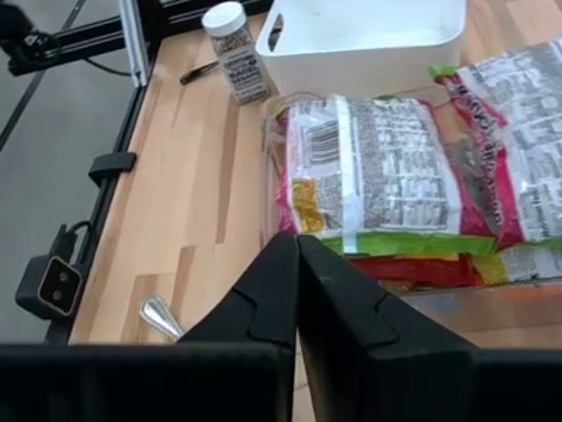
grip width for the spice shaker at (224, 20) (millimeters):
40
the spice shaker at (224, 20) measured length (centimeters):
11.1
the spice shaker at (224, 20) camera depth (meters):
0.454
